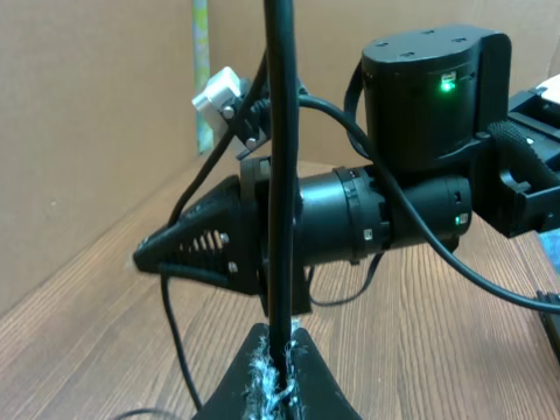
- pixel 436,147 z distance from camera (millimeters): 199
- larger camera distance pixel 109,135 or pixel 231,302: pixel 109,135
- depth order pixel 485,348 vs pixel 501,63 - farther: pixel 485,348
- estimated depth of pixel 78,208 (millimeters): 637
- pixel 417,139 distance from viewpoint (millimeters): 197
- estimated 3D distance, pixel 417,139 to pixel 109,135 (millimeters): 614
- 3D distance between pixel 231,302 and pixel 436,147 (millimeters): 433
